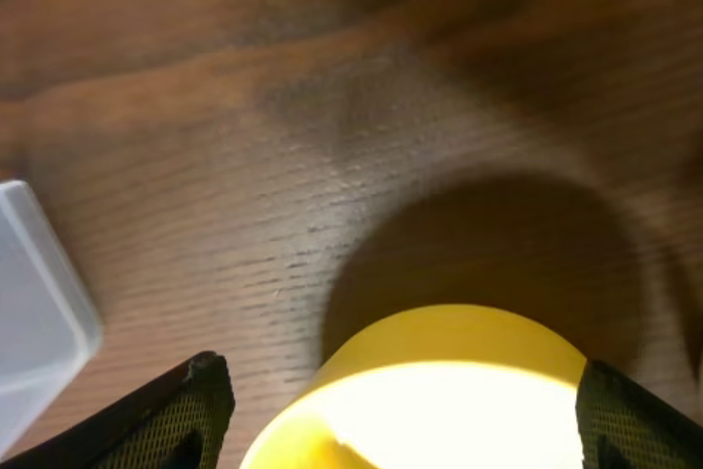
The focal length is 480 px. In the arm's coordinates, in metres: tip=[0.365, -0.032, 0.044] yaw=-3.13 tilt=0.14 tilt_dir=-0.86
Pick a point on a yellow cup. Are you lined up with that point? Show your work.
Yellow cup: pixel (436, 405)
Spot straight below the gripper: (414, 276)
Gap right in the picture ≈ 0.007 m
Gap up in the picture ≈ -0.044 m
Picture right, in the arm's axes = (cos(yaw), sin(yaw)) = (cos(-3.13), sin(-3.13)) = (-1.000, -0.012)
Picture up, in the arm's axes = (-sin(yaw), cos(yaw)) = (0.012, -1.000)
Move = gap right · picture right + gap up · picture up = 0.007 · (-1.000, -0.012) + (-0.044) · (0.012, -1.000) = (-0.008, 0.044) m
Target = tip + move = (0.365, -0.032) + (-0.008, 0.044) = (0.357, 0.012) m
Distance to move = √((-0.008)² + 0.044²) = 0.045 m
Lined up (within 0.02 m)? 0.045 ≥ 0.02, so no
